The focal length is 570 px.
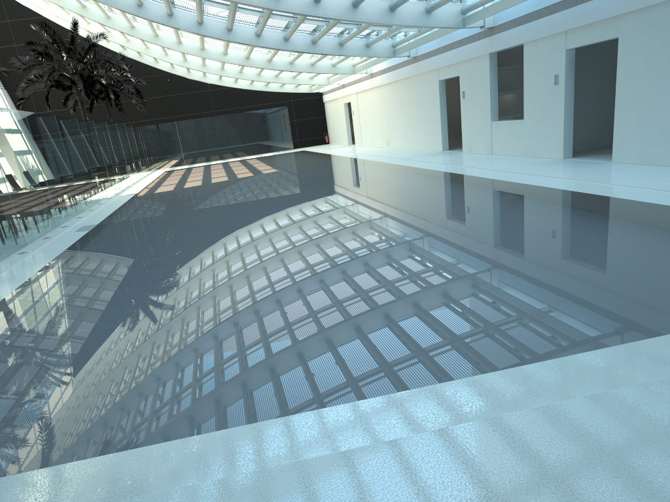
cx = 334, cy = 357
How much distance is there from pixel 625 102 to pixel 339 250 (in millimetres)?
7282

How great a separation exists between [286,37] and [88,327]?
16.9 metres

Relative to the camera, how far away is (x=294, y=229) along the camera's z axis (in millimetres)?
9447

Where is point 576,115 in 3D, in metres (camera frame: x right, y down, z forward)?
(5.88, -5.90, 13.92)

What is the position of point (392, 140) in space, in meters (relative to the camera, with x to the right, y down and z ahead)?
(2.55, -9.62, 25.37)

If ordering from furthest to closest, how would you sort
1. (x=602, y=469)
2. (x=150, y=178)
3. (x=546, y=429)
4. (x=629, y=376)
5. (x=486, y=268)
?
1. (x=150, y=178)
2. (x=486, y=268)
3. (x=629, y=376)
4. (x=546, y=429)
5. (x=602, y=469)

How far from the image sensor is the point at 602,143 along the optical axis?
14317 mm

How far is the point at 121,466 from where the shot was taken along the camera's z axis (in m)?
3.13

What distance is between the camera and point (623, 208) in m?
7.62

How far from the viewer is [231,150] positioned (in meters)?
36.6

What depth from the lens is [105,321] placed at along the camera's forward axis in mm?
5852

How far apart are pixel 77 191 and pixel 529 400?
54.8 ft

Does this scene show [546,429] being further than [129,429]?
No

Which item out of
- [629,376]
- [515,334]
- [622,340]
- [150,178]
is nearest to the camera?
[629,376]

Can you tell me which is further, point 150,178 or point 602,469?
point 150,178

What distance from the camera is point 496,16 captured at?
14.7 metres

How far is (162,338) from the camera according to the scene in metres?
5.12

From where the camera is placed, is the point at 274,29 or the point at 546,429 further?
the point at 274,29

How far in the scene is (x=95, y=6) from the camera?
23073mm

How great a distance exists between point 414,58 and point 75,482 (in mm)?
21605

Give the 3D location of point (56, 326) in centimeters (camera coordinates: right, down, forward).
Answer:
(-290, -32, 593)

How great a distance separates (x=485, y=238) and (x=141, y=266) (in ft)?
15.9

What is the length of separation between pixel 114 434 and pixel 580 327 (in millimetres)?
3252
